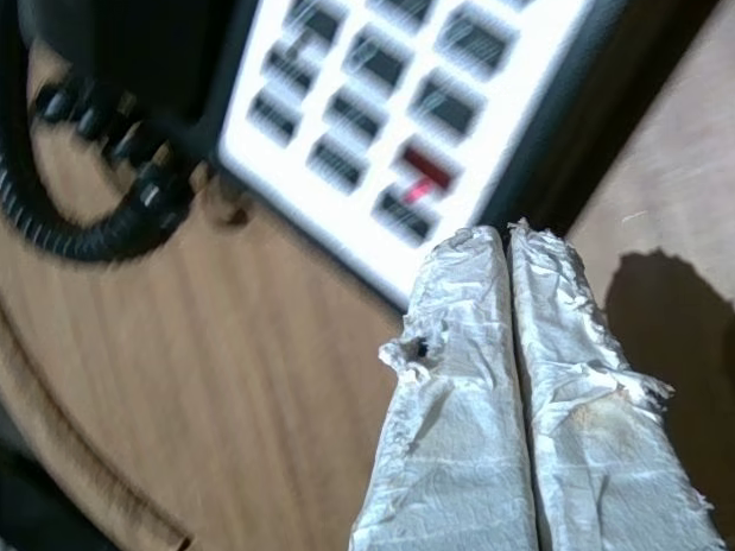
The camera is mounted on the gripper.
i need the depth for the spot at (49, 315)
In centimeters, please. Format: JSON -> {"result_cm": 30.0}
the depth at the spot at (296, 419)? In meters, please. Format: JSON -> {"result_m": 0.237}
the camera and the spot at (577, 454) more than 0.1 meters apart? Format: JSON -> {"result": false}
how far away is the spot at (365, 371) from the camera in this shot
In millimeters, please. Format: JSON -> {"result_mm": 221}
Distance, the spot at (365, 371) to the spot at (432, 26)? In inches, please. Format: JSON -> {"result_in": 4.0}
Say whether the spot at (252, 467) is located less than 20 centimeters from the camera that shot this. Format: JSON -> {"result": false}
